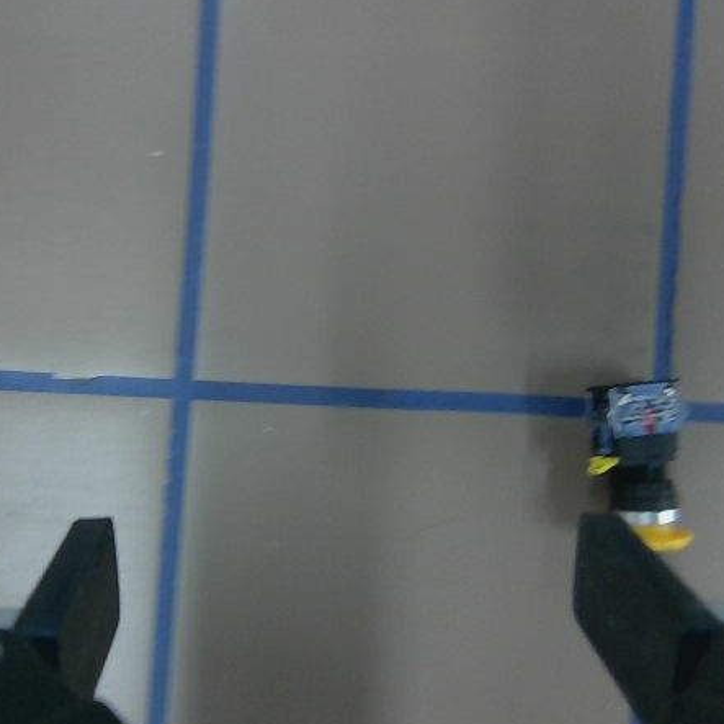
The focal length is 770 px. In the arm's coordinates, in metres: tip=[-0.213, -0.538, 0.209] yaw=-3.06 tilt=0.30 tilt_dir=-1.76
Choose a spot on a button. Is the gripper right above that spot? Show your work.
Button: at (636, 455)
Where the gripper would land: (288, 467)
Error right in the image ≈ 0.162 m
Error up in the image ≈ 0.006 m
Image right, in the arm's axes = (cos(yaw), sin(yaw)) = (cos(-3.06), sin(-3.06)) = (-0.997, -0.082)
Image up, in the arm's axes = (-sin(yaw), cos(yaw)) = (0.082, -0.997)
Move = error right · image right + error up · image up = 0.162 · (-0.997, -0.082) + 0.006 · (0.082, -0.997) = (-0.161, -0.019) m
New position = tip + move = (-0.213, -0.538) + (-0.161, -0.019) = (-0.374, -0.557) m
Length of the move = √((-0.161)² + (-0.019)²) = 0.162 m
Lined up (within 0.02 m)? 0.162 ≥ 0.02, so no
